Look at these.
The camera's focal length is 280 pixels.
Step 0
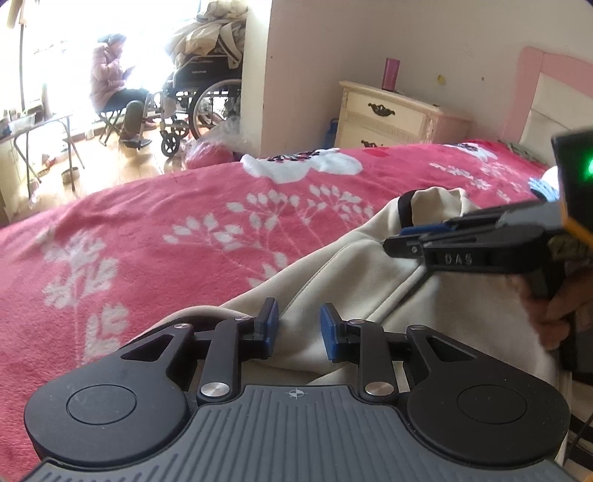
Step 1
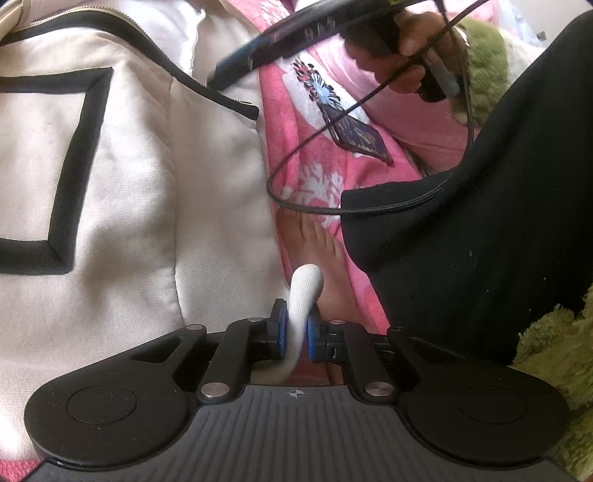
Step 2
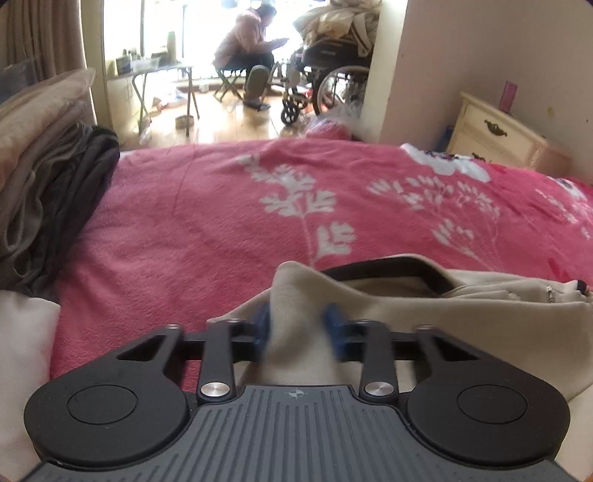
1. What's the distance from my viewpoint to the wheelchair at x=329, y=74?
147.0 centimetres.
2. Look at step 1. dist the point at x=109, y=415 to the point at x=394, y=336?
9.3 centimetres.
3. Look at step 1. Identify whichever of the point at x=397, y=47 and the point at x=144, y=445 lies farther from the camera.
The point at x=397, y=47.
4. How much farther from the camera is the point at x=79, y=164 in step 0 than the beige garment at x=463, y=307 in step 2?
138.1 centimetres.
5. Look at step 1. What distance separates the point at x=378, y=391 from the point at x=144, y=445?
5.6 centimetres.
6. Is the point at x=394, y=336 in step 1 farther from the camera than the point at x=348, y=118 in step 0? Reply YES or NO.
NO.
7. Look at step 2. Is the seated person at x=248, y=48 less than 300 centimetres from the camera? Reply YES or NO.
YES.
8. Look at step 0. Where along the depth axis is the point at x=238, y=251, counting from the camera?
22.2 centimetres.
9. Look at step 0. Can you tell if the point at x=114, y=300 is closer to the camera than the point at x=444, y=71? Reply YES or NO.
YES.
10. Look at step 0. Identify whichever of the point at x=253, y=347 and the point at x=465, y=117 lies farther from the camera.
The point at x=465, y=117.
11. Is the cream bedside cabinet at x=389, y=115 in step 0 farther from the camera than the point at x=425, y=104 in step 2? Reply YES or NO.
NO.
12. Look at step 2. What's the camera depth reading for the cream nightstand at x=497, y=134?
96.0 centimetres.
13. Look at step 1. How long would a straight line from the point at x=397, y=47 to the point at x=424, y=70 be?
3.6 centimetres.
